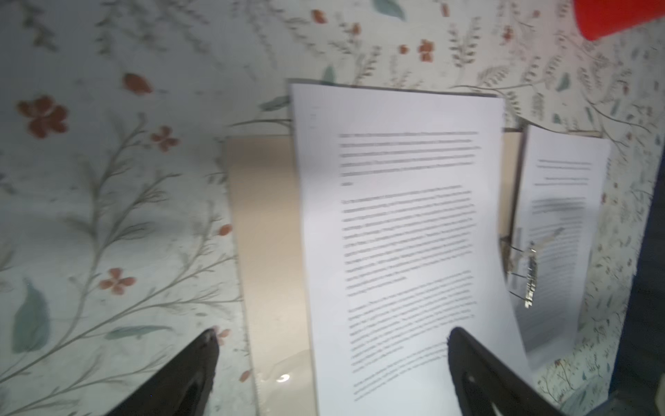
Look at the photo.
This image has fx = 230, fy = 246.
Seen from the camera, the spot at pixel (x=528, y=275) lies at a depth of 29.3 cm.
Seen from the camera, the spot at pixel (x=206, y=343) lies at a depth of 8.5 cm.
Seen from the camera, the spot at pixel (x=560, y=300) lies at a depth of 34.3 cm.
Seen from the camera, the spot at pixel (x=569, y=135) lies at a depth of 29.5 cm.
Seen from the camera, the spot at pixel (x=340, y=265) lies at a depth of 17.8 cm.
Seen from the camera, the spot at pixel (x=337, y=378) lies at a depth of 19.0 cm.
